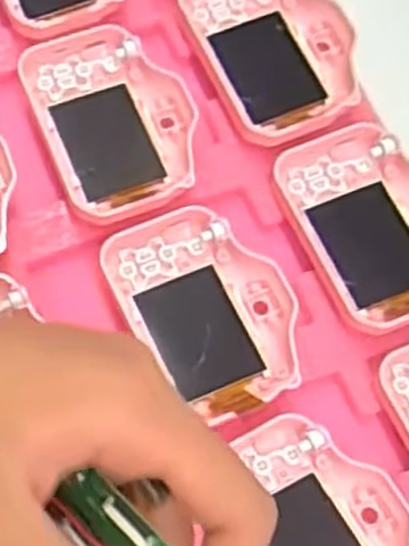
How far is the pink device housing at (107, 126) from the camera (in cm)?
35.0
